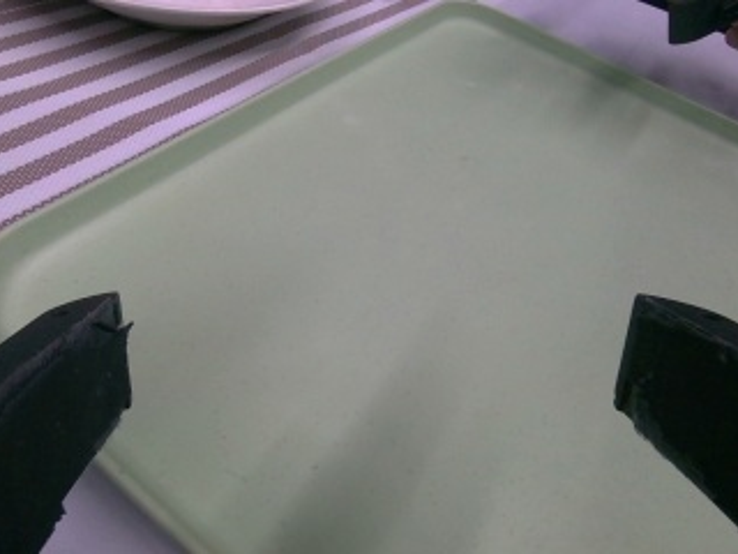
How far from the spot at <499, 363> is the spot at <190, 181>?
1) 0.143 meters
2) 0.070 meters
1
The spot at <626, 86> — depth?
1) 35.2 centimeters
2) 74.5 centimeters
1
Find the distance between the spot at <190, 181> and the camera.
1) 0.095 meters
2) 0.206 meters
2
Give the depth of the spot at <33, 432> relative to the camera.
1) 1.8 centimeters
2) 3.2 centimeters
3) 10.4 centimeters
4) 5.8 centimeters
4
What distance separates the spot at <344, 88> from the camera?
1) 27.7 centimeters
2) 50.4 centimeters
1
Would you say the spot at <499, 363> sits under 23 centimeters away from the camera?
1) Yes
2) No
1
